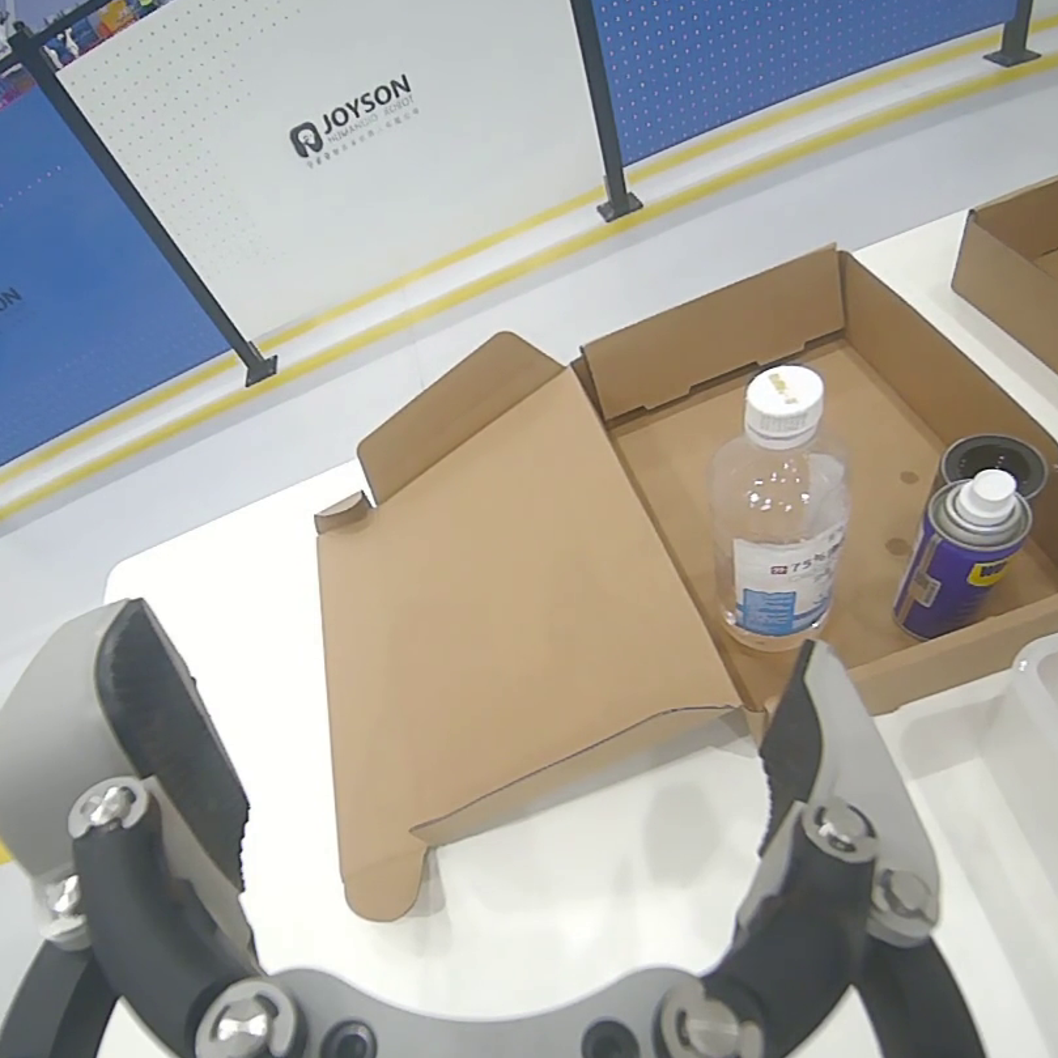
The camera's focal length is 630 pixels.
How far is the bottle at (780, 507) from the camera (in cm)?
27.8
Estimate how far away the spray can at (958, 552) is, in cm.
30.8
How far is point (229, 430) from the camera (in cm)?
224.8
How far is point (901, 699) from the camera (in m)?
0.337
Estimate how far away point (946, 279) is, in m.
0.493
